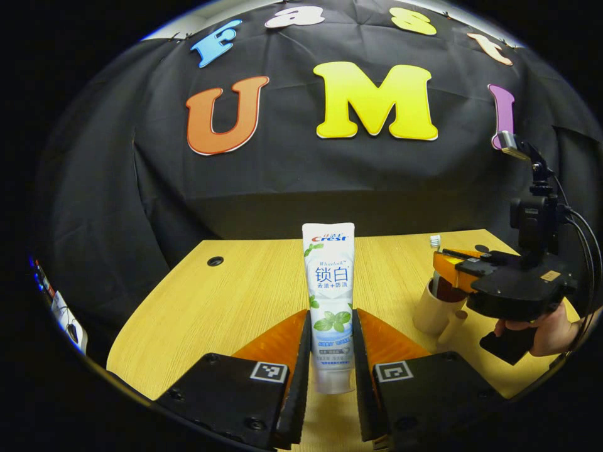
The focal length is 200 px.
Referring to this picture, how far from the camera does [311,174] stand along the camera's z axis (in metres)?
0.550

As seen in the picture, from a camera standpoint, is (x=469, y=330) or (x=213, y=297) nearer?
(x=469, y=330)

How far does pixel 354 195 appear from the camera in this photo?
55.5 cm

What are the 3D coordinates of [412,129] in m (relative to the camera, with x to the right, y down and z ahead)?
(0.301, -0.319, 0.440)

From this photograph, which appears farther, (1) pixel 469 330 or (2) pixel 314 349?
(1) pixel 469 330

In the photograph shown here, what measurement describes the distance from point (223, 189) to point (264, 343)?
22.80 inches

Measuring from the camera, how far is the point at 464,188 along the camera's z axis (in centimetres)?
48.7

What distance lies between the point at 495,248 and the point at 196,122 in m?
1.133

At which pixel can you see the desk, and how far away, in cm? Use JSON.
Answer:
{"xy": [236, 295], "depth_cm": 41.3}

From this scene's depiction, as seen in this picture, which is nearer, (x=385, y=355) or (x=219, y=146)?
(x=385, y=355)

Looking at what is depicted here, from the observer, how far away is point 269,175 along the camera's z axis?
561 mm

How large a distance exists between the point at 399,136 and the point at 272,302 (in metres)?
0.583

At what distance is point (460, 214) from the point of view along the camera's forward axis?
537 mm

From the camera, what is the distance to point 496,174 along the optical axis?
42.8 centimetres

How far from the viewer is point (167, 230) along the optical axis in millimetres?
665

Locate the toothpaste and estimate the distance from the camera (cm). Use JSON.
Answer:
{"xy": [329, 295], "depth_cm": 11.8}

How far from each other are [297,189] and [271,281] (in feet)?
0.972

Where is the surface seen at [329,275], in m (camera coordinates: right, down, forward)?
(0.017, 0.036, 0.120)

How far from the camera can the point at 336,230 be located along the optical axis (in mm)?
124
